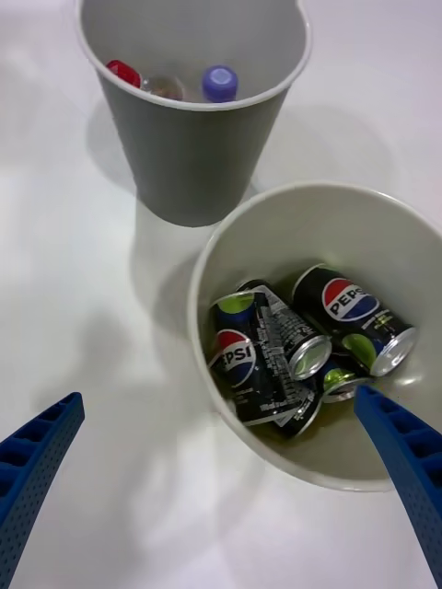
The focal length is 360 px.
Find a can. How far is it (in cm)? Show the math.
Position in the image: (361, 324)
Edge pixels: (303, 273), (402, 359)
Size in pixels = √((402 - 303)² + (359 - 273)²) = 131 px
Physical size ≈ 11.6 cm
Distance from the camera = focal length × physical size / size in pixels = 360 × 11.6 / 131 = 31.9 cm
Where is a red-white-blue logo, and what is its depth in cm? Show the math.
Position in the image: (340, 299)
Edge pixels: (324, 288), (367, 316)
Size in pixels = √((367 - 324)² + (316 - 288)²) = 51 px
Physical size ≈ 4.5 cm
Distance from the camera = focal length × physical size / size in pixels = 360 × 4.5 / 51 = 31.8 cm
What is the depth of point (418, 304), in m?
0.30
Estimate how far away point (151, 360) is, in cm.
43.6
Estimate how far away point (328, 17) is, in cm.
68.2
